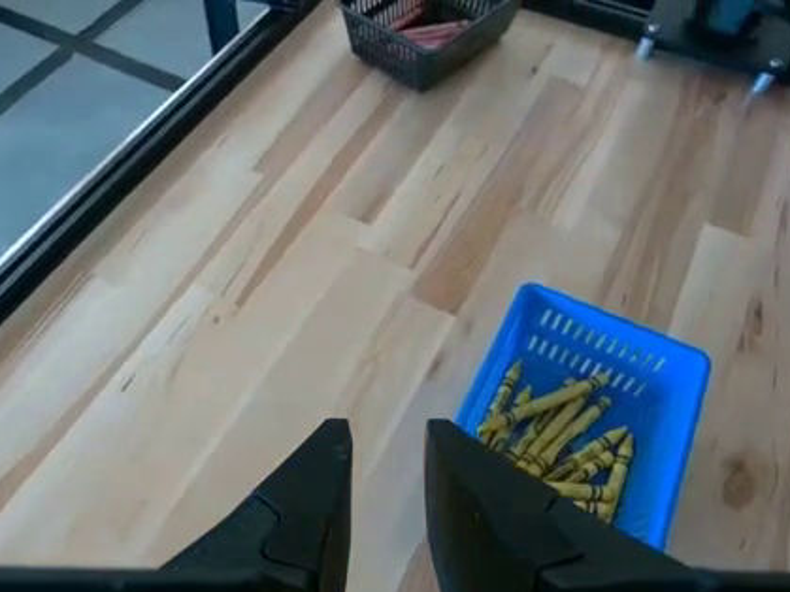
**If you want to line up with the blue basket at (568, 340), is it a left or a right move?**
right

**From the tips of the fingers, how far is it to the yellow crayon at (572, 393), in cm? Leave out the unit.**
30.5

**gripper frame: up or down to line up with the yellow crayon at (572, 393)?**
down

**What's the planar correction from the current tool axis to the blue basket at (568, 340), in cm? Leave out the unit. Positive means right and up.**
[13.5, -7.3]

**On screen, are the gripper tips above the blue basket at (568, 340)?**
no

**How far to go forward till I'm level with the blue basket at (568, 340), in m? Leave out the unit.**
0.265

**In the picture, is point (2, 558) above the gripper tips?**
no

